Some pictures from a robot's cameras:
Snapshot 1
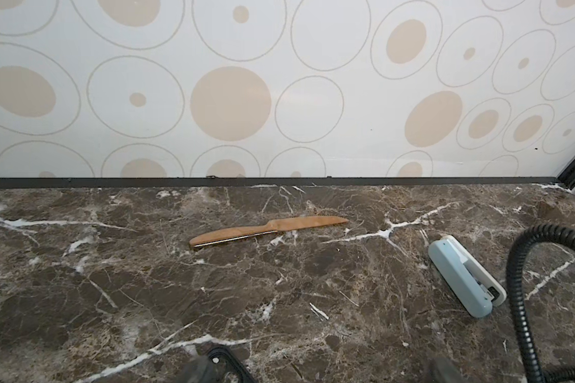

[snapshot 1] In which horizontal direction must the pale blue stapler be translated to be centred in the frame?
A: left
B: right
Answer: A
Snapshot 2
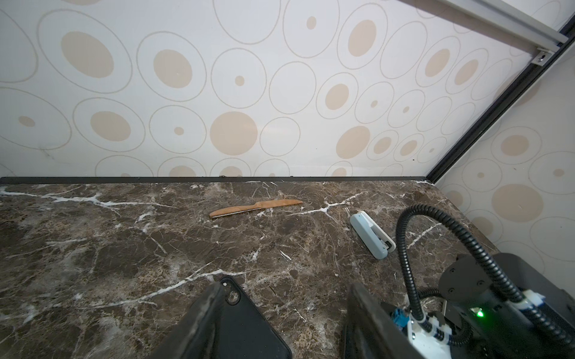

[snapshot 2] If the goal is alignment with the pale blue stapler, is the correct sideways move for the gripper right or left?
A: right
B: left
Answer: A
